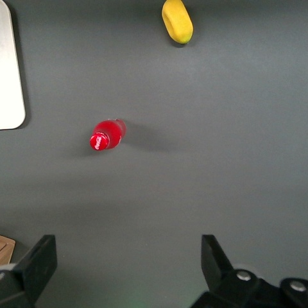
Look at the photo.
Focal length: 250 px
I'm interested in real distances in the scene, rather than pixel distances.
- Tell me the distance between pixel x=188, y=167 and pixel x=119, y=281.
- ~14.1 inches
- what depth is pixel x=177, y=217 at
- ~24.1 inches
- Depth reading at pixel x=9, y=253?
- ~22.9 inches
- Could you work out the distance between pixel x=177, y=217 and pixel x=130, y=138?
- ~9.0 inches
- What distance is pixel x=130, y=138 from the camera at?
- ~22.3 inches
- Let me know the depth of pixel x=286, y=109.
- ~22.2 inches
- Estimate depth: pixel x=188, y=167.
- ~23.0 inches
